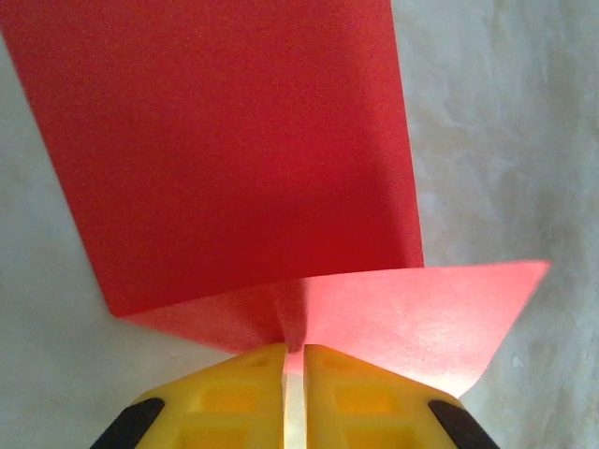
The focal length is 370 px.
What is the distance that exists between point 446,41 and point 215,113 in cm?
9.6

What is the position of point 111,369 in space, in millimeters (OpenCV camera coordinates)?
(-38, 30, 76)

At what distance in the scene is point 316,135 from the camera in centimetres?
10.0

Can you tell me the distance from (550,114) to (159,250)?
20.3cm

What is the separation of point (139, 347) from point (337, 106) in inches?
3.10

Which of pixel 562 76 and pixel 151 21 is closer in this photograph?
pixel 151 21

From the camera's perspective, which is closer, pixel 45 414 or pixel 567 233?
pixel 45 414

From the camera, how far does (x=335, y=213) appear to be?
0.106 m

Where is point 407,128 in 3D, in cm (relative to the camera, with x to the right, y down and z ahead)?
(3.8, -3.3, 12.1)

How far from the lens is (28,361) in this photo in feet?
0.222

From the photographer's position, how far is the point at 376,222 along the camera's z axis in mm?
116

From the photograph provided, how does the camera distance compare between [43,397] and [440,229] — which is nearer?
[43,397]

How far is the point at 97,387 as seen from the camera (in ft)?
0.246

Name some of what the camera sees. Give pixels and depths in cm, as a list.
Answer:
- table (504, 140): 16.1 cm
- paper (235, 140): 8.6 cm

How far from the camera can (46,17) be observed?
6.4cm

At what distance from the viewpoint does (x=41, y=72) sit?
6.5 cm

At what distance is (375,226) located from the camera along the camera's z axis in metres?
0.116

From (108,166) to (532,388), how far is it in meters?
0.240
